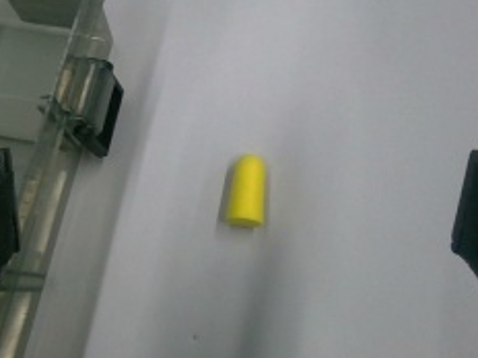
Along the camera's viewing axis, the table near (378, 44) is 18.0 centimetres out.
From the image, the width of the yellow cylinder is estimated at 1.1 centimetres.
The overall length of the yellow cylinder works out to 2.4 centimetres.
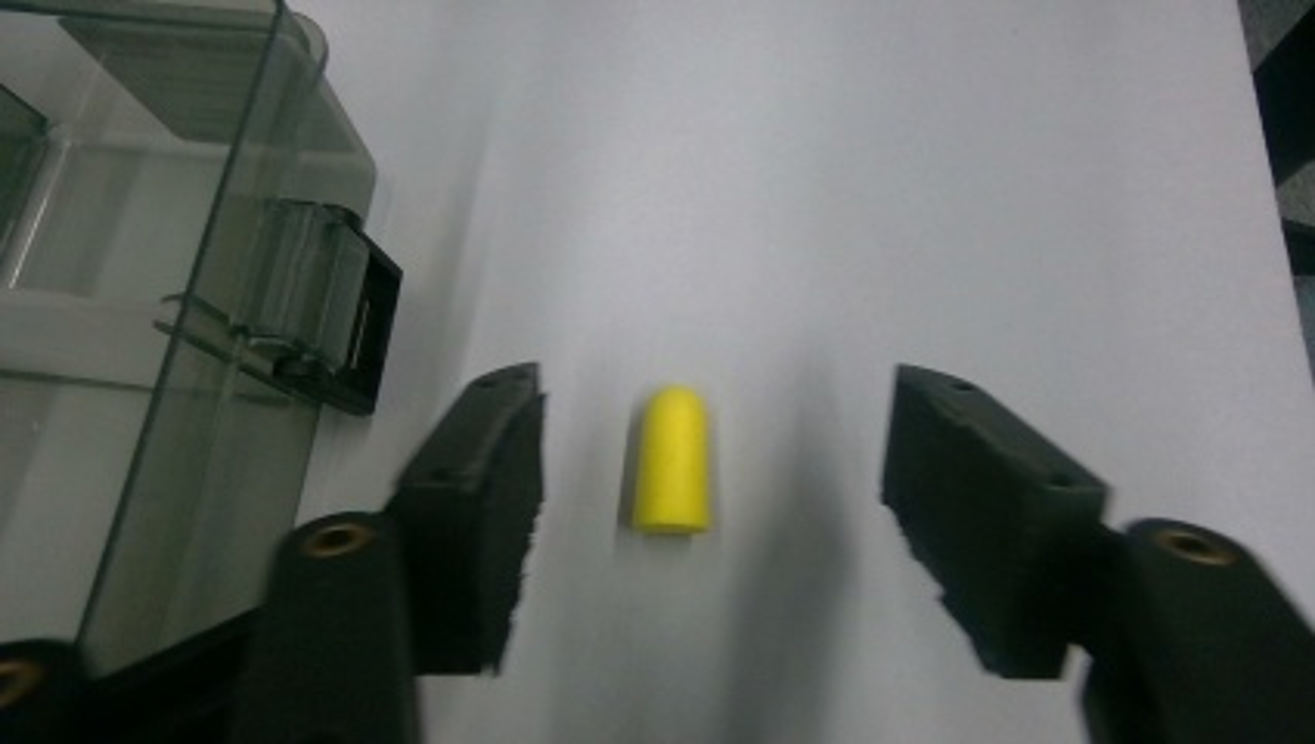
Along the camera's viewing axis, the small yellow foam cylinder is 10.8 centimetres out.
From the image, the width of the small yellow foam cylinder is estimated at 1.2 centimetres.
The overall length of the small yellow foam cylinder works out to 2.3 centimetres.
